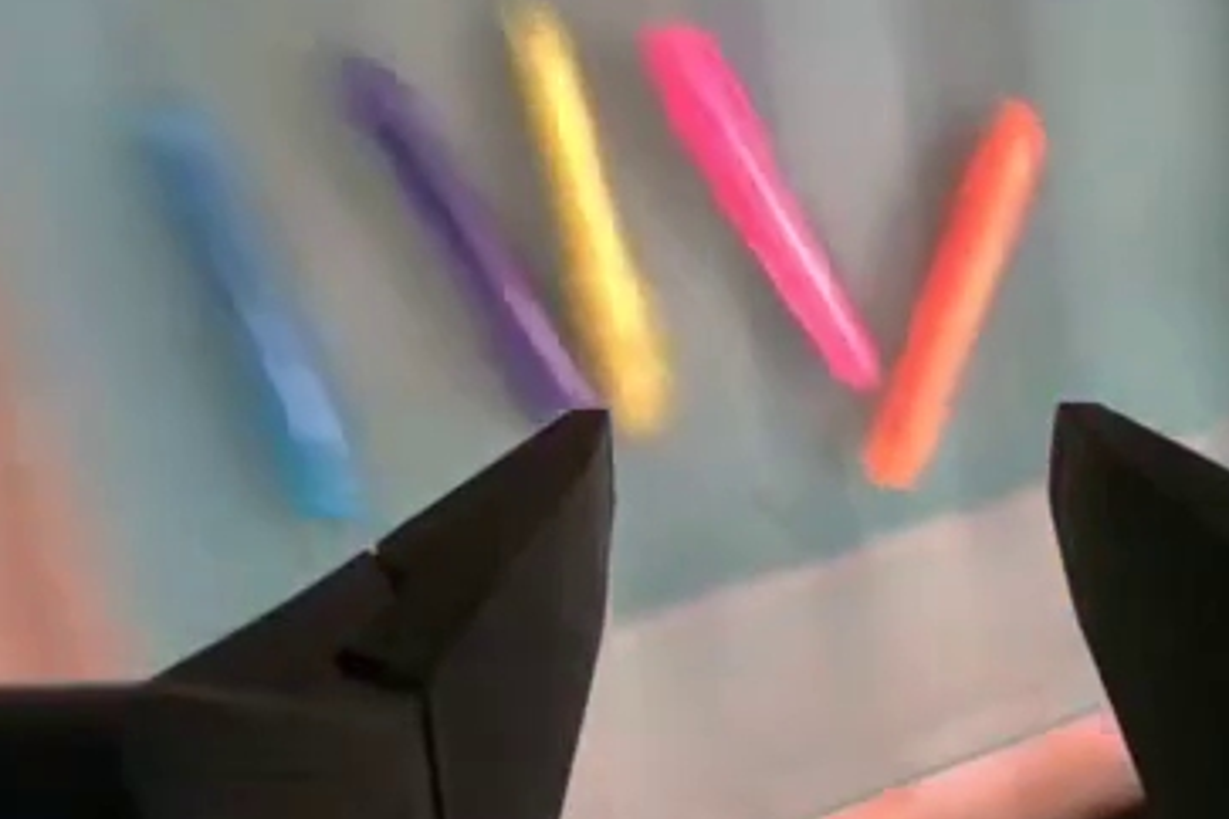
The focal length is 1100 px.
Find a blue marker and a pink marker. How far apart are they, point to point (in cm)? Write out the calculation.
Blue marker: at (198, 181), depth ~ 20.7 cm
Pink marker: at (695, 79), depth ~ 22.6 cm
Offset in the image plane ~ 9.6 cm
Depth offset = 22.6 - 20.7 = 1.9 cm
Distance = sqrt(offset in the image plane**2 + depth offset**2) = sqrt(9.6**2 + 1.9**2) = 9.8 cm
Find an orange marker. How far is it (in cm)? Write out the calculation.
Location: (986, 214)
Edge pixels: (888, 484), (1028, 106)
Size in the image = sqrt((1028 - 888)**2 + (484 - 106)**2) = 403 px
Physical size ~ 9.1 cm
Depth = focal length * physical size / size in the image = 1100 * 9.1 / 403 = 24.8 cm
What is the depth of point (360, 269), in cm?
21.9
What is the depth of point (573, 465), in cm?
9.0
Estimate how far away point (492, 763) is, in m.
0.07
